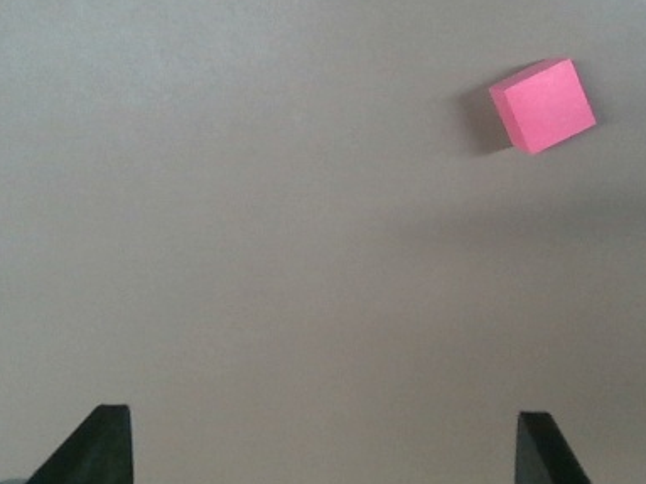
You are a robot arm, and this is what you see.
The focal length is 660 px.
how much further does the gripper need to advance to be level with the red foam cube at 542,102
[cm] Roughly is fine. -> 38
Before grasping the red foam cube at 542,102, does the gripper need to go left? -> Nope.
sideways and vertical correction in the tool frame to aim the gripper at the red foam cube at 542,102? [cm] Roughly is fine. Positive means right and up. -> (15, 11)
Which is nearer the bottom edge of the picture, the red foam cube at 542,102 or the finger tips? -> The finger tips.
